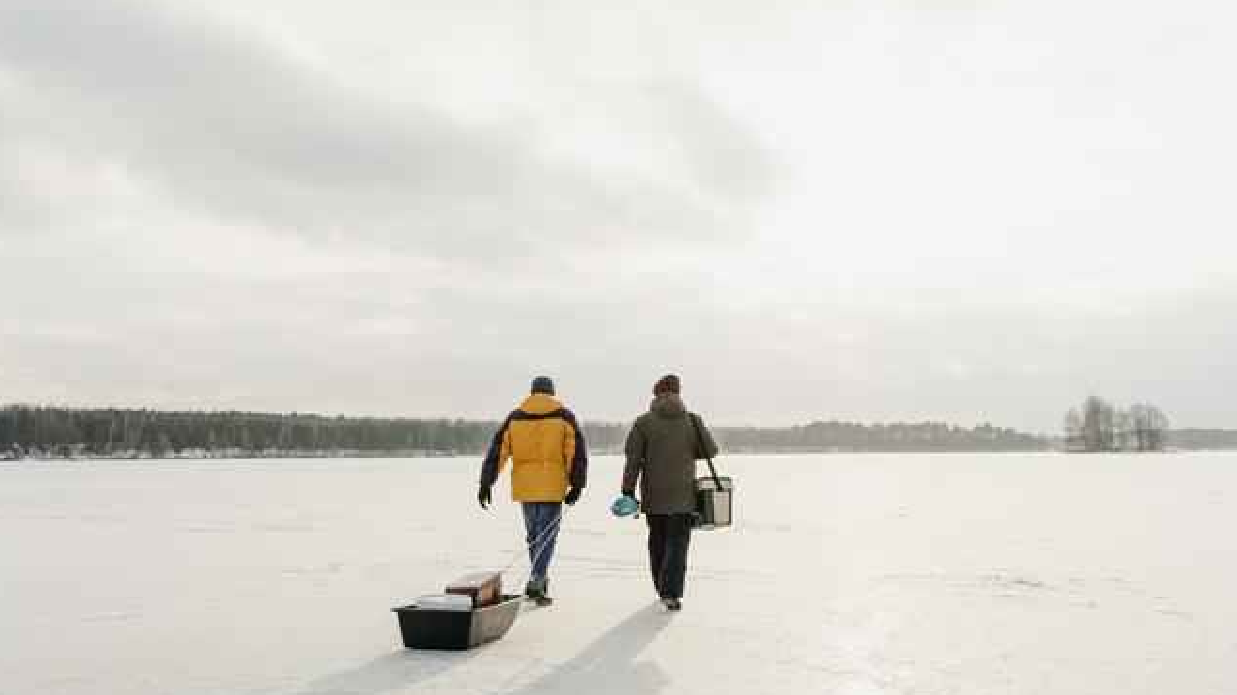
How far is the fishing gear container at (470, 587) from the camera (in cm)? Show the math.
Edges: (445, 593), (502, 586)
Physical size ≈ 39.2 cm
Apparent size = √((502 − 445)² + (593 − 586)²) = 57 px
Focal length ≈ 940 px
Distance from the camera = focal length × physical size ÷ apparent size = 940 × 39.2 ÷ 57 = 646.5 cm
